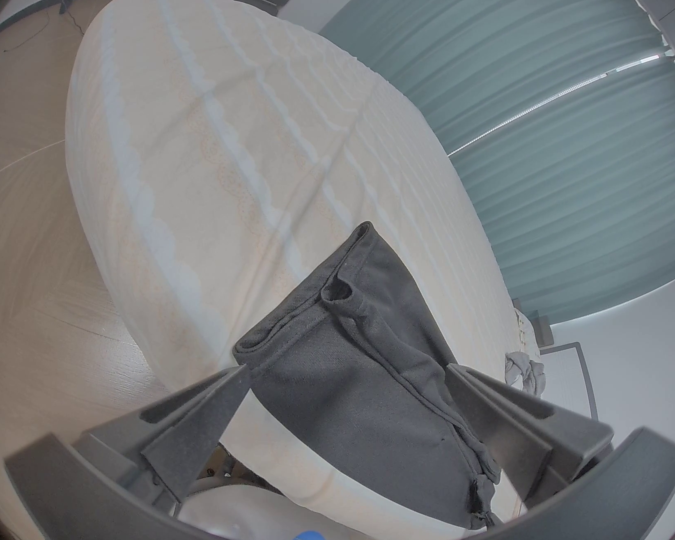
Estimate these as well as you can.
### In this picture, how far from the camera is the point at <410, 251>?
about 0.281 meters

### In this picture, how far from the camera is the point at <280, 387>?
about 0.115 meters

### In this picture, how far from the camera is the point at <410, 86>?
about 1.195 meters

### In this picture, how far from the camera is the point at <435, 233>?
about 0.373 meters

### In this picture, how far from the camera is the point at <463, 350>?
about 0.322 meters

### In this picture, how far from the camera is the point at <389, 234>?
about 0.255 meters

